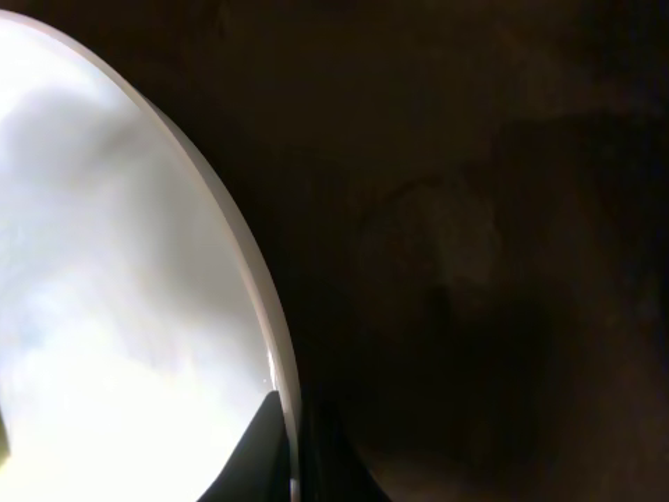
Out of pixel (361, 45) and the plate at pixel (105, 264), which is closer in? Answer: Pixel (361, 45).
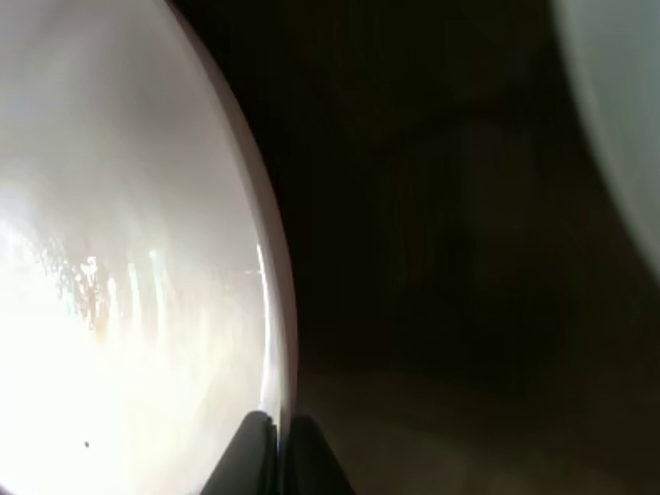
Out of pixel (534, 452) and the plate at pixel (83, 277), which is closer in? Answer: Pixel (534, 452).
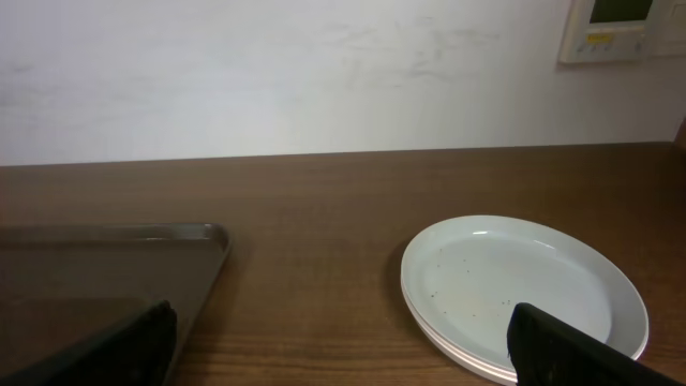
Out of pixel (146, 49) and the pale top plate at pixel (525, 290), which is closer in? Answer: The pale top plate at pixel (525, 290).
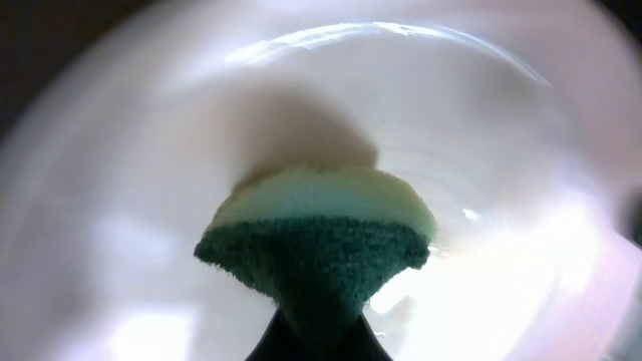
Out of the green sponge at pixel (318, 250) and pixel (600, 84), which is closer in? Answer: The green sponge at pixel (318, 250).
